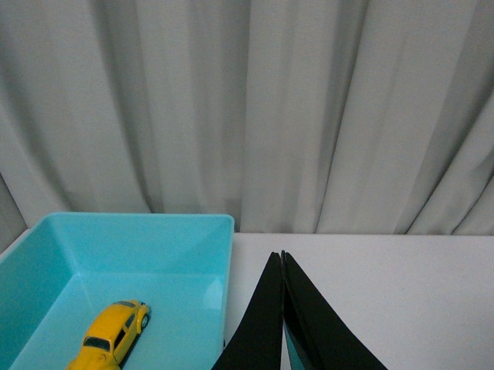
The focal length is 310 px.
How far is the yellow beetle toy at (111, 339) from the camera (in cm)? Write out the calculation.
True size ≈ 4.9 cm
Endpoints: (89, 327), (129, 350)
Size in pixels = √((129 − 89)² + (350 − 327)²) = 46 px
Depth = focal length × true size / size in pixels = 310 × 4.9 / 46 = 33.0 cm
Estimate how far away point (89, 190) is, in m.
0.482
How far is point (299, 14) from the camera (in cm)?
32.6
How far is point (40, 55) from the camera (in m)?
0.372
